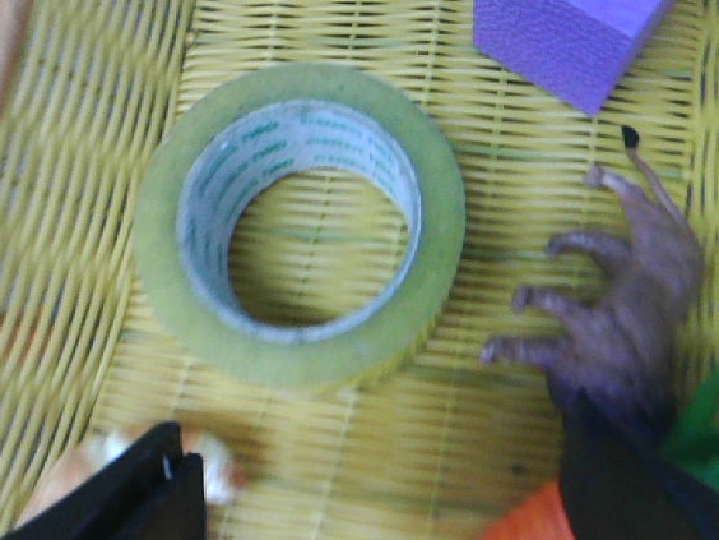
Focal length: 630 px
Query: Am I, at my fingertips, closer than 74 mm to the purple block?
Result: No
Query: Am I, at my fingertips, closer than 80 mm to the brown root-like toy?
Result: No
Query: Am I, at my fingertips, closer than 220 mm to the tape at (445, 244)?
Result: Yes
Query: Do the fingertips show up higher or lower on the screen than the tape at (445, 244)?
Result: Lower
